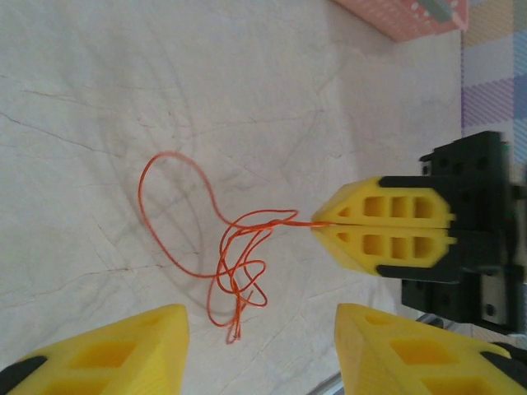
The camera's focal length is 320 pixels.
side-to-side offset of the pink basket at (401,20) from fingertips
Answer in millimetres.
right by 165 millimetres
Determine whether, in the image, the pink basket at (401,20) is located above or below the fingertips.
above
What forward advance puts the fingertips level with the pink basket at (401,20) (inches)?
14.0 inches
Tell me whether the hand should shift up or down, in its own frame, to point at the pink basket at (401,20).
up
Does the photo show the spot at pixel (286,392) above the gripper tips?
no
